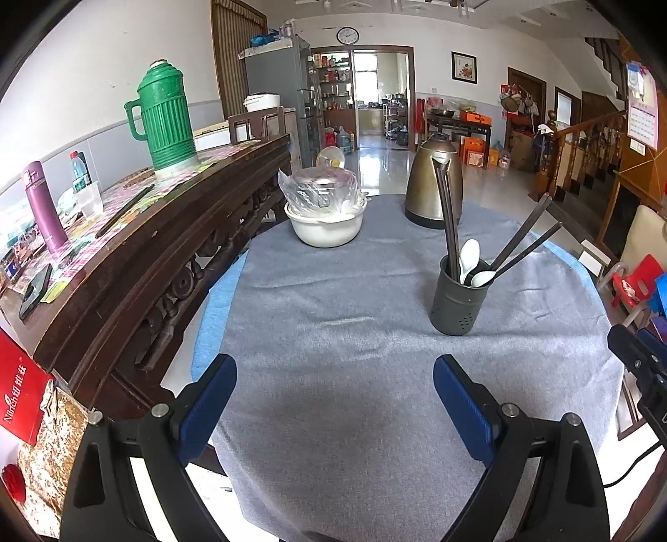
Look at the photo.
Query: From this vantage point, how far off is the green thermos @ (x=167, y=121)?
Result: 0.42 m
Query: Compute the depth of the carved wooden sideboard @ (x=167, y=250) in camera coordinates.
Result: 0.36 m
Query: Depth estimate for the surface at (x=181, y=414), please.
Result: 0.06 m
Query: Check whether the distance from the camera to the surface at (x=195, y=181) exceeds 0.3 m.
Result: yep
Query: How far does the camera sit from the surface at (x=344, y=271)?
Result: 0.49 m
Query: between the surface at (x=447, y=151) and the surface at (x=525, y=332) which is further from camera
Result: the surface at (x=447, y=151)
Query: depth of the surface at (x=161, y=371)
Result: 0.34 m
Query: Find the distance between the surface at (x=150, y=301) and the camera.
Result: 0.32 m
